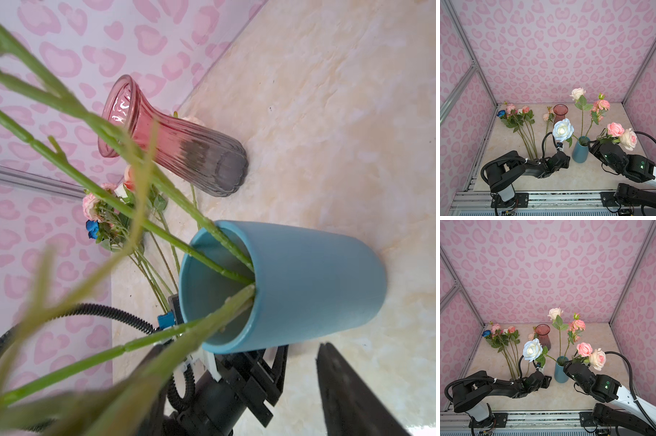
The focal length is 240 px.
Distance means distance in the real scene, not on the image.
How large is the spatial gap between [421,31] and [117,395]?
41.6 centimetres

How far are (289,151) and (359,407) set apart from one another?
1.162 ft

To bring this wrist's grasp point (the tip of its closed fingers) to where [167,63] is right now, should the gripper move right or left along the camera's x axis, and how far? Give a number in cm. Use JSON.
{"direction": "left", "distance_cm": 12.2}

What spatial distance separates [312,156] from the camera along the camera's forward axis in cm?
34.3

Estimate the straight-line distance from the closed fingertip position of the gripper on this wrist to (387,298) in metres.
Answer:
0.239

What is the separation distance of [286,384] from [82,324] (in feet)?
2.146

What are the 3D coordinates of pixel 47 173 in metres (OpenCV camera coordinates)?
(-0.519, -0.130, 0.811)

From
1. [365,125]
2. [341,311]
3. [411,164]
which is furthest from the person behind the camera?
[365,125]

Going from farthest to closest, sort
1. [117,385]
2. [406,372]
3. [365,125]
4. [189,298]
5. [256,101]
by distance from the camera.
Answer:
1. [256,101]
2. [365,125]
3. [406,372]
4. [189,298]
5. [117,385]

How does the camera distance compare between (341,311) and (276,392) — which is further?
(276,392)

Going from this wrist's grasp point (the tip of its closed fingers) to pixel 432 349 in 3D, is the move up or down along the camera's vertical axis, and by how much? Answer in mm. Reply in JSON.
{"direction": "down", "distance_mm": 69}

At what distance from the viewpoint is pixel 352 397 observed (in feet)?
0.206

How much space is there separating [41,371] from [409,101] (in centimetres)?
90.7

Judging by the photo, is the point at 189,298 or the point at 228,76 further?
the point at 228,76

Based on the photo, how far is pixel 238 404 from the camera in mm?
250

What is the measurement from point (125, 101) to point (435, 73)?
1.225ft

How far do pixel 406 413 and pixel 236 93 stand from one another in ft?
1.682

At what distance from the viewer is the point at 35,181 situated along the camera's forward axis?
80.3cm

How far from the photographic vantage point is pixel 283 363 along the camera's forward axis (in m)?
0.269

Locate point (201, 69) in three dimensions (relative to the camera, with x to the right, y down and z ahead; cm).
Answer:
(-3.5, -34.1, 60.6)

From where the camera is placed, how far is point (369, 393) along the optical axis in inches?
2.54

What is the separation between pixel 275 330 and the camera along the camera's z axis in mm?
145

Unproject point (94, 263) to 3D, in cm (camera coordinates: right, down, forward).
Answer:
(-39.9, 14.1, 84.7)

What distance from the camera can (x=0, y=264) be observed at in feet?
2.277

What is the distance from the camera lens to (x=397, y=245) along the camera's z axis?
25.0 centimetres

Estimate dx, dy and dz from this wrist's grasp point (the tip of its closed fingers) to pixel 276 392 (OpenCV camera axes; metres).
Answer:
(0.054, 0.120, 0.156)

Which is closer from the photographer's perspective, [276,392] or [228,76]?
[276,392]
